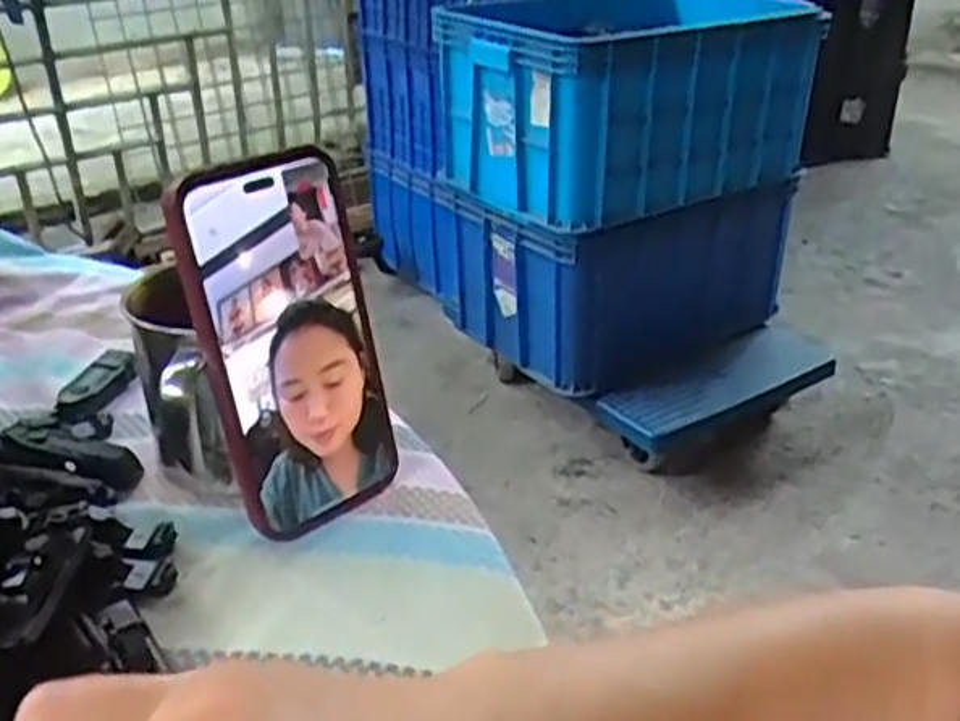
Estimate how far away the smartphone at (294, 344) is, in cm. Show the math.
Edges: (242, 160), (331, 520)
True size parallel to the image plane ≈ 15.8 cm
Apparent size = √((331 - 242)² + (520 - 160)²) = 371 px
Focal length ≈ 970 px
Depth = focal length × true size / apparent size = 970 × 15.8 / 371 = 41.3 cm
